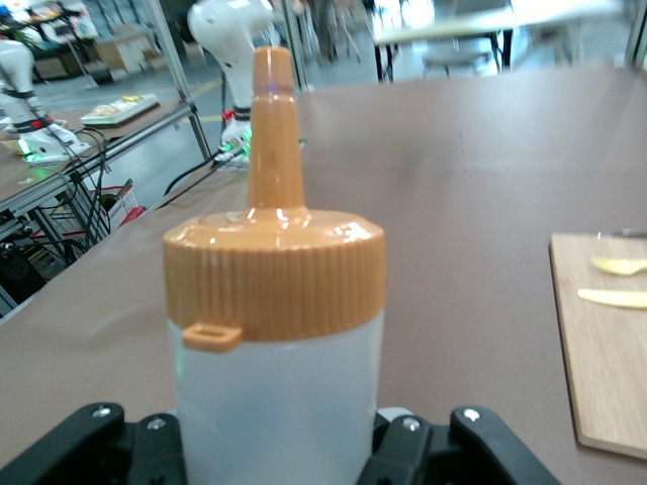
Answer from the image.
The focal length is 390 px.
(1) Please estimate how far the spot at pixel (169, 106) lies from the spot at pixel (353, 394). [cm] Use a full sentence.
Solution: The straight-line distance between the spot at pixel (169, 106) and the spot at pixel (353, 394) is 213.5 cm.
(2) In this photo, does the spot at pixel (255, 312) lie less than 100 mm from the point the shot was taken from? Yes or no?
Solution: yes
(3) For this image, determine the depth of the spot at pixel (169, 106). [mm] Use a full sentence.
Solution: From the lens, the spot at pixel (169, 106) is about 1933 mm away.
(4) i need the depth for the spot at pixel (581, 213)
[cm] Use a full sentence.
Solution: The spot at pixel (581, 213) appears at a camera distance of 66.0 cm.
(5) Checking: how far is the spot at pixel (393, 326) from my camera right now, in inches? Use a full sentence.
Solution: In this image, the depth of the spot at pixel (393, 326) is roughly 20.8 in.
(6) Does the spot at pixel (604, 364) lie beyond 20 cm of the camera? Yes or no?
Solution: yes
